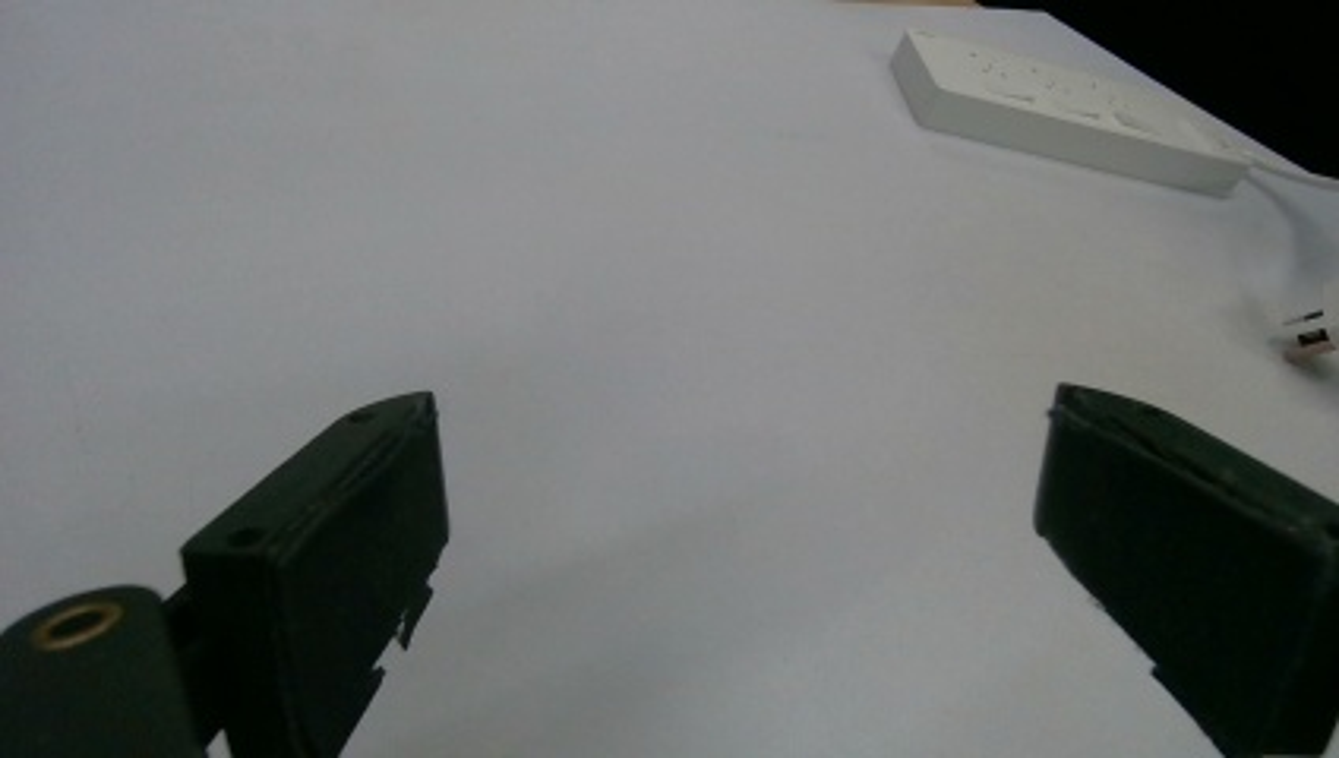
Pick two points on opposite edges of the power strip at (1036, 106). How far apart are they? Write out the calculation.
Physical size ≈ 22.3 cm
Edges: (894, 72), (1247, 157)
Size in pixels = √((1247 − 894)² + (157 − 72)²) = 363 px
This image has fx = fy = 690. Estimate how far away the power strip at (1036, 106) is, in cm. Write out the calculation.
Distance from the camera = focal length × physical size ÷ size in pixels = 690 × 22.3 ÷ 363 = 42.4 cm
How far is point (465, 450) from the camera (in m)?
0.185
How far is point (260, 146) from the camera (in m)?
0.252
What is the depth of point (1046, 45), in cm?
57.2
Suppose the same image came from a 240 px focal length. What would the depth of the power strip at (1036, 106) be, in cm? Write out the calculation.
Distance from the camera = focal length × physical size ÷ size in pixels = 240 × 22.3 ÷ 363 = 14.7 cm
